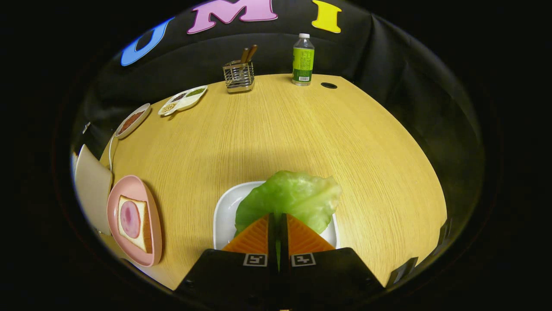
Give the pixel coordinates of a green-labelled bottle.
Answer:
[303, 59]

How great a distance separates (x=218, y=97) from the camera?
0.353m

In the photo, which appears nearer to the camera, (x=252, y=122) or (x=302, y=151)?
(x=302, y=151)

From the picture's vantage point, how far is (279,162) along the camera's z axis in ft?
0.692

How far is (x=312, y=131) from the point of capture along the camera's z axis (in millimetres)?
253

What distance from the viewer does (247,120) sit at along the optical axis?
0.274 meters

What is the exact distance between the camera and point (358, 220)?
0.155 metres

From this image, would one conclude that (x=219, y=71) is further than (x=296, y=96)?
Yes

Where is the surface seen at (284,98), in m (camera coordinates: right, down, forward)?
(0.011, -0.185, 0.330)

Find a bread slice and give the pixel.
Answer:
(142, 238)

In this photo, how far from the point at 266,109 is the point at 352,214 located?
0.938ft

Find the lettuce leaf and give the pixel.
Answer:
[289, 203]

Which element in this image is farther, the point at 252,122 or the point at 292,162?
the point at 252,122

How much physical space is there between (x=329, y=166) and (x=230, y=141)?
173mm

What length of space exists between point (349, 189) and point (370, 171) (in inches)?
2.33

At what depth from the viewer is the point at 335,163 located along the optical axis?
0.688 ft

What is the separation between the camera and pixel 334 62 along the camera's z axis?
0.518m

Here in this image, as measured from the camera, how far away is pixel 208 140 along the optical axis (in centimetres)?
24.2

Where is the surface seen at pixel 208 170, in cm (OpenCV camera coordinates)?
(-11.3, 1.7, 20.2)

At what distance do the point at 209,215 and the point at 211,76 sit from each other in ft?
2.003
